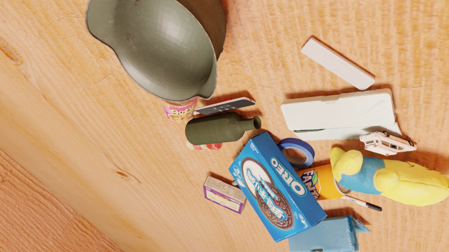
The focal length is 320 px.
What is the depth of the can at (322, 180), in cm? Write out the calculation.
Opposite edges: (296, 171), (348, 193)
Actual size ≈ 13.4 cm
Size in pixels = √((348 - 296)² + (193 - 171)²) = 56 px
Distance = focal length · actual size / size in pixels = 320 · 13.4 / 56 = 76.6 cm
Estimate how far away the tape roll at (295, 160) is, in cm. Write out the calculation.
Opposite edges: (280, 150), (314, 150)
Actual size ≈ 8.0 cm
Size in pixels = 314 - 280 = 34 px
Distance = focal length · actual size / size in pixels = 320 · 8.0 / 34 = 75.3 cm
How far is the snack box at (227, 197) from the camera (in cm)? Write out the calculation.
Opposite edges: (203, 184), (244, 203)
Actual size ≈ 15.2 cm
Size in pixels = √((244 - 203)² + (203 - 184)²) = 45 px
Distance = focal length · actual size / size in pixels = 320 · 15.2 / 45 = 108.1 cm
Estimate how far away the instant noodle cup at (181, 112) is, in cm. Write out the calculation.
Opposite edges: (161, 101), (196, 101)
Actual size ≈ 8.2 cm
Size in pixels = 196 - 161 = 35 px
Distance = focal length · actual size / size in pixels = 320 · 8.2 / 35 = 75.0 cm
